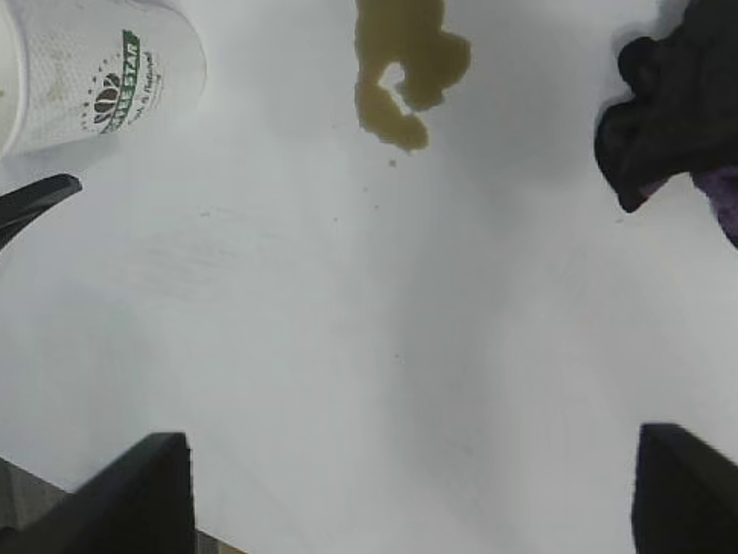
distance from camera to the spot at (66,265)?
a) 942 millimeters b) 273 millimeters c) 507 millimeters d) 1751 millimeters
c) 507 millimeters
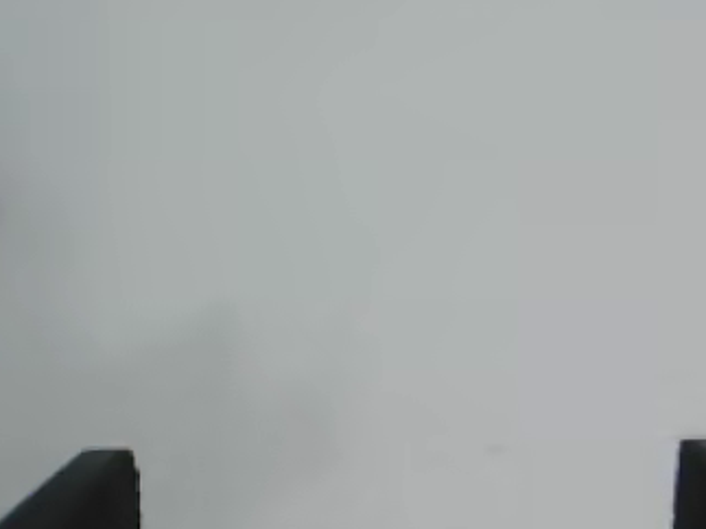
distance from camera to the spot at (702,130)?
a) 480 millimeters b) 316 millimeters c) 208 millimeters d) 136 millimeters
a) 480 millimeters
